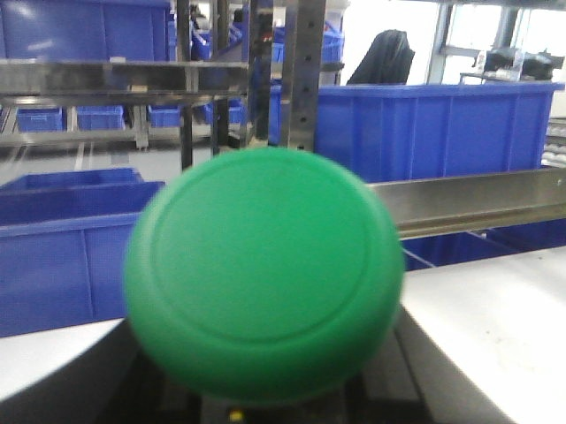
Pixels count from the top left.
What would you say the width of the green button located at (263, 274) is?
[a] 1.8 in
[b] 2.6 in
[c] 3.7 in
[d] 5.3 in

a

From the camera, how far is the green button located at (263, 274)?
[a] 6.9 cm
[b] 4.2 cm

a

